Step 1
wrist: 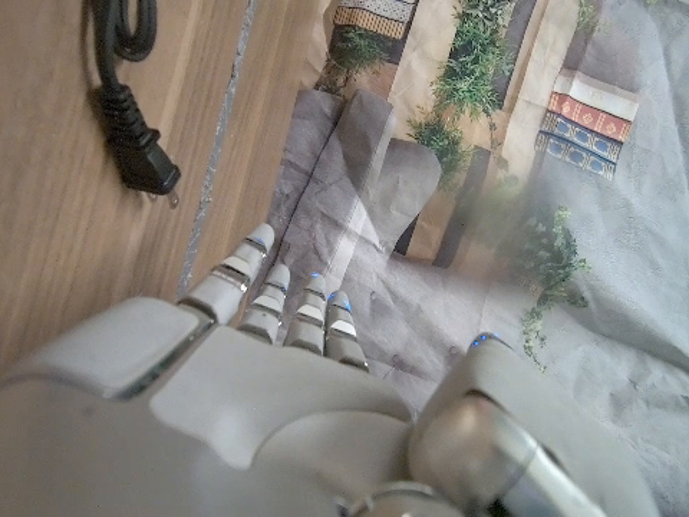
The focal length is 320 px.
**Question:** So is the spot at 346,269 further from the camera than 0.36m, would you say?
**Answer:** Yes

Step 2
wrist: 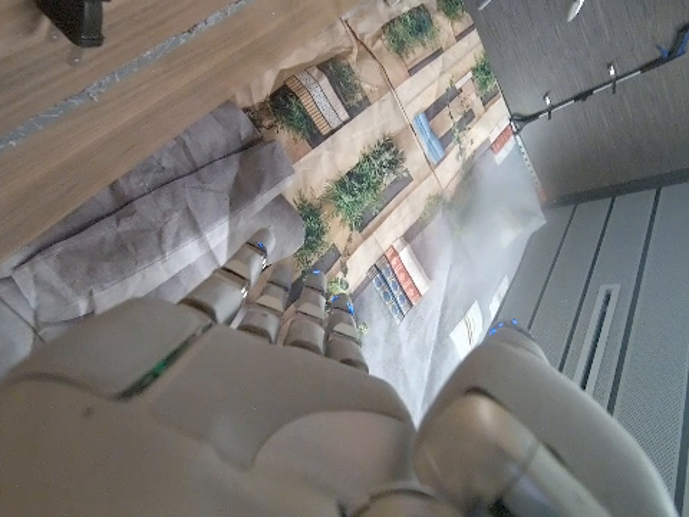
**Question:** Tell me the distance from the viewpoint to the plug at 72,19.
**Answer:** 0.150m

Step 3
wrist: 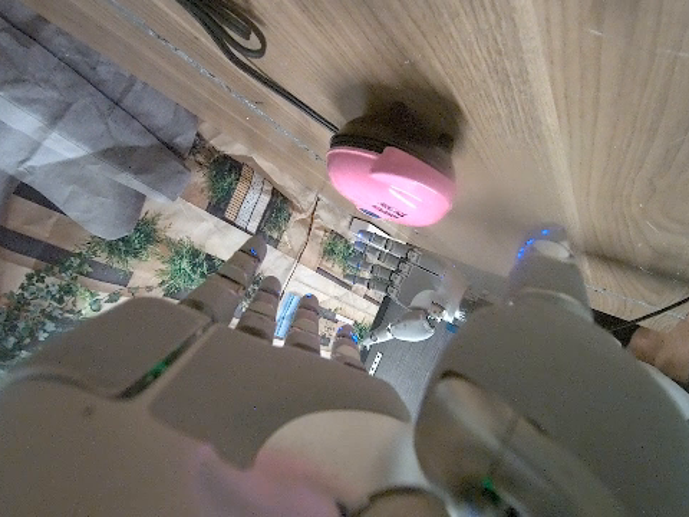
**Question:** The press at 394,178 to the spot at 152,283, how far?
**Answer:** 0.581m

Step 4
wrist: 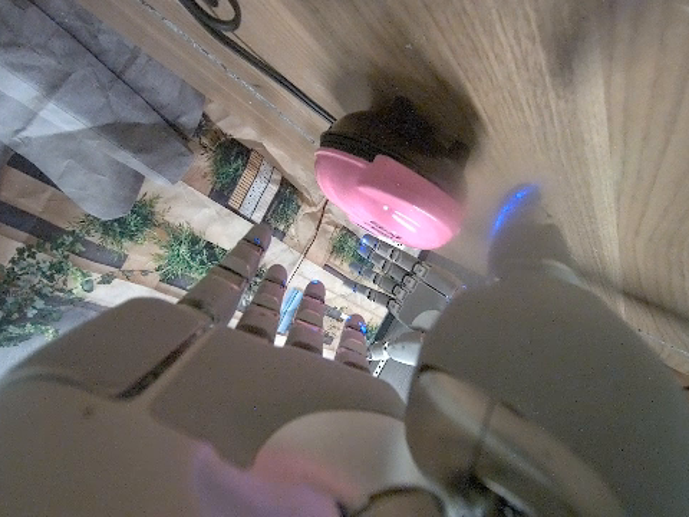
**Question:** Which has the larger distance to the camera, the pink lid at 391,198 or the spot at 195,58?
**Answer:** The spot at 195,58

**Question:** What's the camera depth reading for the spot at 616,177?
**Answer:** 0.170m

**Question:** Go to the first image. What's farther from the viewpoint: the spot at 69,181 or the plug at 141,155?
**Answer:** The plug at 141,155

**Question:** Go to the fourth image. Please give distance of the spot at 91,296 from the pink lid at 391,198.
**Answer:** 0.618m

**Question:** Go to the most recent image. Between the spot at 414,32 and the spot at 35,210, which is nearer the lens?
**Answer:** The spot at 414,32

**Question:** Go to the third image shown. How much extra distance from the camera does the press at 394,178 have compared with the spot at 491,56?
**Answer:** 0.055m

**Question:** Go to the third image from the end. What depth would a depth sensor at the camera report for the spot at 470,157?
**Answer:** 0.927m

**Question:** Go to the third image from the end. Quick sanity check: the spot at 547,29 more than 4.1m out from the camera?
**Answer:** No

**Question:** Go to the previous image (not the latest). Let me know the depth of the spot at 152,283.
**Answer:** 0.625m

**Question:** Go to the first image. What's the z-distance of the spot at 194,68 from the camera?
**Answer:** 0.205m

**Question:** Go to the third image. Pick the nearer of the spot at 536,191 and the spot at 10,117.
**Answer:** The spot at 536,191

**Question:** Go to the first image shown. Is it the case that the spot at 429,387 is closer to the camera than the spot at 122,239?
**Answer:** No

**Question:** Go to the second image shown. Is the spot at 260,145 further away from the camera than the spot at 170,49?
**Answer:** Yes

